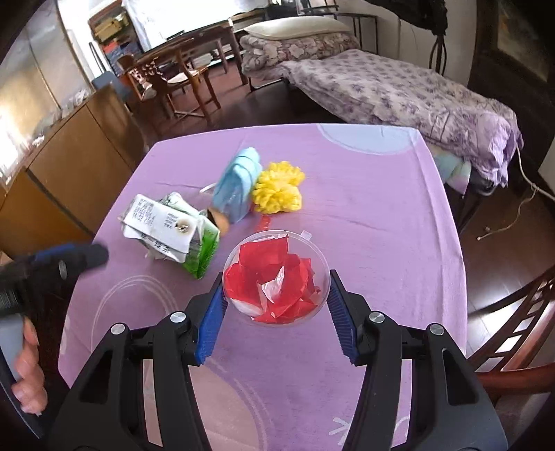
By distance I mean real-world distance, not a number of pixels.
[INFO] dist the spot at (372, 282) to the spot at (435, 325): 9.6 centimetres
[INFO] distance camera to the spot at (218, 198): 18.4 centimetres
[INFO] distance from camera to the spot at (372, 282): 15.6 centimetres
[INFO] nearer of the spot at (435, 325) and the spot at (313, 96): the spot at (435, 325)
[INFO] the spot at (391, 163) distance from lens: 22.2 centimetres
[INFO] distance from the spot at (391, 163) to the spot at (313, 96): 83.4 centimetres
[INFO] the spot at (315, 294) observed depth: 10.4 centimetres
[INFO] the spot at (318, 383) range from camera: 12.1 centimetres
